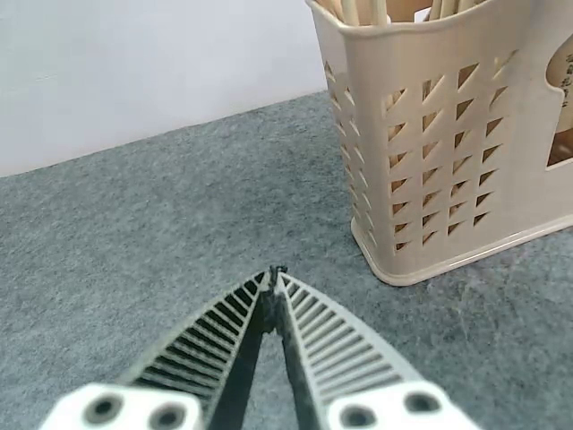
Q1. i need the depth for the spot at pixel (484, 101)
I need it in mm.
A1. 174 millimetres

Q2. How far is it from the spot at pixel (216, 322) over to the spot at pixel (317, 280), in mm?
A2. 170 millimetres

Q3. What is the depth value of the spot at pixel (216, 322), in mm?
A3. 103 millimetres

